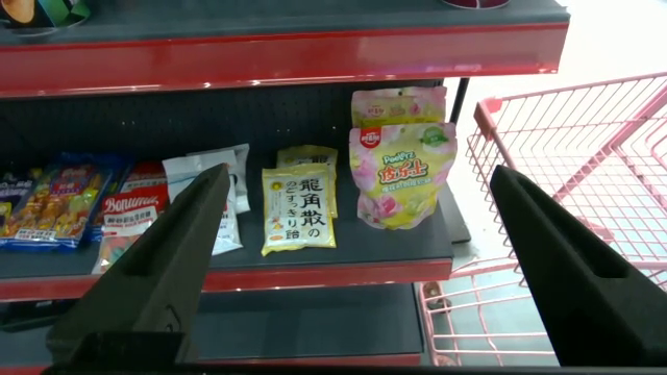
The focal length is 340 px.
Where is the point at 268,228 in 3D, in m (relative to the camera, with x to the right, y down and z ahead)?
(-0.109, 0.076, 0.626)

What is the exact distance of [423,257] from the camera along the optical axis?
615mm

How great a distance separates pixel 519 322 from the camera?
107.1 centimetres

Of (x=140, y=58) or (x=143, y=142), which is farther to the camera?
(x=143, y=142)

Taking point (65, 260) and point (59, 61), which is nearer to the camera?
point (59, 61)

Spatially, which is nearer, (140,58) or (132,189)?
(140,58)

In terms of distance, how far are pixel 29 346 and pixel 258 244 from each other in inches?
32.04

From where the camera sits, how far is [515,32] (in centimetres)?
27.7

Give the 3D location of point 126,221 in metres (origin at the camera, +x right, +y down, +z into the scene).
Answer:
(-0.373, 0.063, 0.631)

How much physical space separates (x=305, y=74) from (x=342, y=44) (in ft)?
0.126

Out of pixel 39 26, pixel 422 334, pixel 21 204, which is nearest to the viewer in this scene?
pixel 39 26

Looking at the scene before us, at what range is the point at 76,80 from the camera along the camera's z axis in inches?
11.20

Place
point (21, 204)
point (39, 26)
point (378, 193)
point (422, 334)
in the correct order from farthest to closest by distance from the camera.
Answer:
point (422, 334) > point (21, 204) > point (378, 193) > point (39, 26)

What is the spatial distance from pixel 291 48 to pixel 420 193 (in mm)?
393

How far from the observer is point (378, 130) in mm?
545

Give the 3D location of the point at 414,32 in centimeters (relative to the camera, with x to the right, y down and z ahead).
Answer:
(7.1, -12.6, 27.4)

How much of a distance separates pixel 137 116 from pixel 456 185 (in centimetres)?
114.6

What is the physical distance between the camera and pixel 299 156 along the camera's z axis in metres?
0.735

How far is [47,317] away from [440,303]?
116.5cm

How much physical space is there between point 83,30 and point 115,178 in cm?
52.0

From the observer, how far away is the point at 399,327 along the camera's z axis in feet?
3.094

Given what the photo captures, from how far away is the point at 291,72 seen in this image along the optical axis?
283 millimetres

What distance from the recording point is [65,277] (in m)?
0.601
